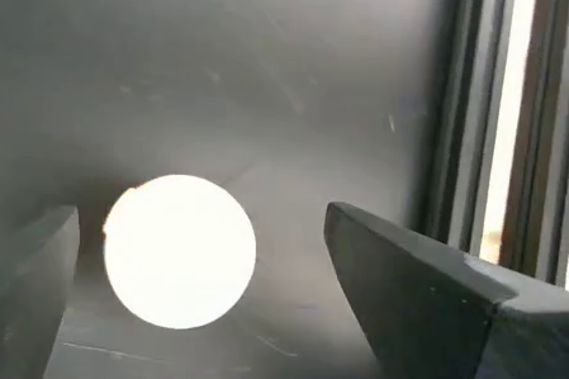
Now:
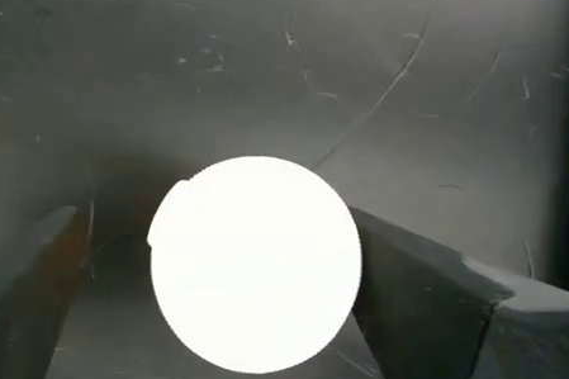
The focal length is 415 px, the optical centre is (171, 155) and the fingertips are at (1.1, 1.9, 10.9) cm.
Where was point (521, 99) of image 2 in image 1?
[390, 130]
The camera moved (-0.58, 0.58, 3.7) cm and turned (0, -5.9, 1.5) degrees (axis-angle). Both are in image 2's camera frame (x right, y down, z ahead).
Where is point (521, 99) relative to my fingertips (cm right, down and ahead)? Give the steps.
In image 1: (390, 130)
Lens distortion: small
Without the rotation = (390, 130) rotated by (0, 5.9, -1.5) degrees = (447, 122)
Shift in x = 447 − 521 = -74 px
Pixels from centre = 447 − 171 = 276 px
Depth = (focal length × move right − pixels from centre × move ahead) / shift = (415 × (-0.58) − 276 × 3.7) / (-74) = (-240.7 − 1021.2) / (-74) = -1261.9 / (-74) = 17.1 cm
Right of the camera ≈ 14.7 cm
Down from the camera ≈ -2.3 cm
Offset = (right, down, depth) − fingertips = (14.7, -2.3, 17.1) − (1.1, 1.9, 10.9) = (13.6, -4.2, 6.2) cm
Between the fingers? no
